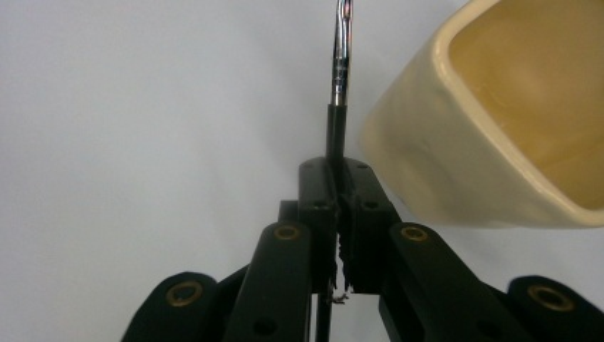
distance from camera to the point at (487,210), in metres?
0.121 metres
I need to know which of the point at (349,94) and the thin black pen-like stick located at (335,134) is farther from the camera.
the point at (349,94)
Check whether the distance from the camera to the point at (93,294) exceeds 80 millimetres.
yes
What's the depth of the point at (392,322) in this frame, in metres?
0.071 metres
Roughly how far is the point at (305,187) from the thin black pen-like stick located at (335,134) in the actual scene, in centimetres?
2.5 centimetres
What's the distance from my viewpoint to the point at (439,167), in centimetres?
12.8 centimetres
